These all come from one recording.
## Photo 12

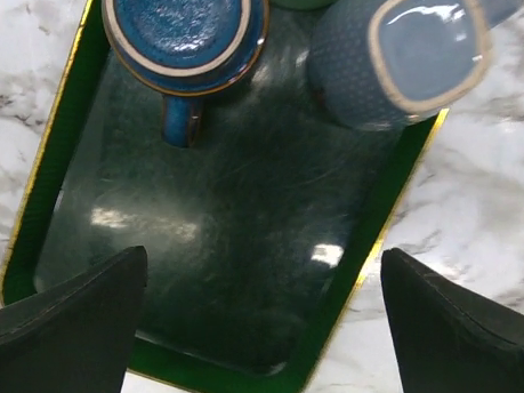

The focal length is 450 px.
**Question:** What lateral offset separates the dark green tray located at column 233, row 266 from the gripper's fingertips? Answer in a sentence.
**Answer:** The lateral shift required before the jaws line up with the dark green tray located at column 233, row 266 is 0.022 meters left.

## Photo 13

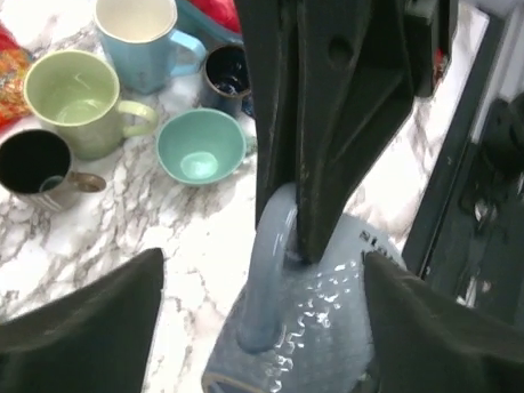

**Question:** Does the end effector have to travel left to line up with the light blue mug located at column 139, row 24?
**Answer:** yep

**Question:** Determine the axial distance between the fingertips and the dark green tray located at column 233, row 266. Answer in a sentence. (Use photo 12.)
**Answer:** Along the tool axis, the dark green tray located at column 233, row 266 sits beyond the tool tip by 0.060 meters.

